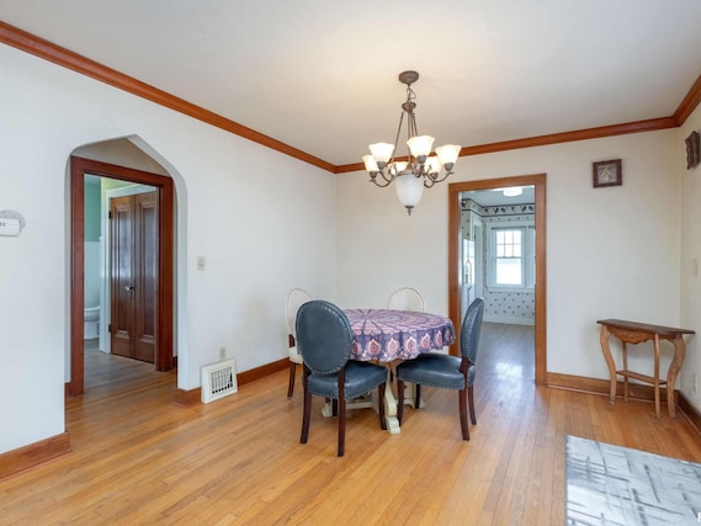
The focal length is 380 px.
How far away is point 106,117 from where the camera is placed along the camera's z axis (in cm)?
258

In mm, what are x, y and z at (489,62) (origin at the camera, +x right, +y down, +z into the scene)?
(886, -1281, 2447)

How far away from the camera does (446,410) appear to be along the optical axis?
3136 millimetres

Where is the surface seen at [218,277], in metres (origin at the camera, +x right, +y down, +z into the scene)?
(-1.20, 0.13, 3.45)

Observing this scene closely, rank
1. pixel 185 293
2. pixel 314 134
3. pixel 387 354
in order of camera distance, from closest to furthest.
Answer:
pixel 387 354, pixel 185 293, pixel 314 134

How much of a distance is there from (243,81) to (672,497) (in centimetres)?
357

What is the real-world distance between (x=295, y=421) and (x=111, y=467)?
46.9 inches

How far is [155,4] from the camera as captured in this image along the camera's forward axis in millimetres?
1891

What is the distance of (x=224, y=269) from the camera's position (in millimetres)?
3510

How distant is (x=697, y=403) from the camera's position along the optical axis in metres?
2.84

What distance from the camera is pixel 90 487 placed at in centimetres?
202

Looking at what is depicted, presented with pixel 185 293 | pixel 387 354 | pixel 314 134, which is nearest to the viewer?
pixel 387 354

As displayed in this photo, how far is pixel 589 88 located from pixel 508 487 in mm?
2750

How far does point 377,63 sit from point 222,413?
2.82 m

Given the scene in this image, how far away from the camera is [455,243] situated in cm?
438

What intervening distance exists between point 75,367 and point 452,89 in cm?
400

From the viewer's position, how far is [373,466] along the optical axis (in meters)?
2.28

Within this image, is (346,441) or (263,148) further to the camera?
(263,148)

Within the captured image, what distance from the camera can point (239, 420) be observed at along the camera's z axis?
2.91 meters

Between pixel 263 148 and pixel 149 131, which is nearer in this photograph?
pixel 149 131

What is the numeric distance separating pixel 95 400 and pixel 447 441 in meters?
2.96

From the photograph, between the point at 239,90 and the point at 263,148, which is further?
the point at 263,148

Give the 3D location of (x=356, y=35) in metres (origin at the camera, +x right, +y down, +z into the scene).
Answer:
(0.03, -1.28, 2.14)
